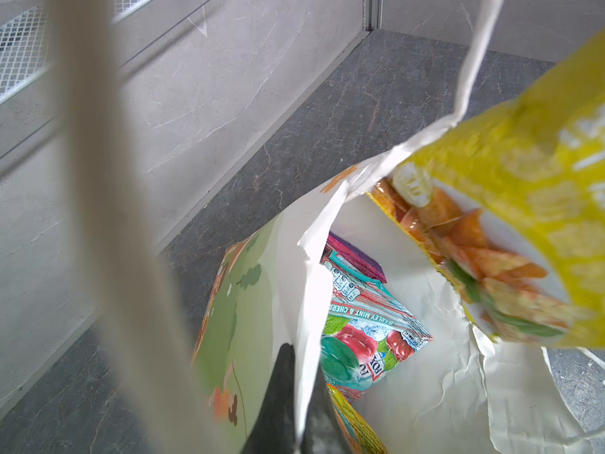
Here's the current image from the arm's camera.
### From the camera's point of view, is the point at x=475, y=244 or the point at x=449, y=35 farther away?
The point at x=449, y=35

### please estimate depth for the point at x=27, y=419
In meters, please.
0.364 metres

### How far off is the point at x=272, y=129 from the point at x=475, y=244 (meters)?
0.489 metres

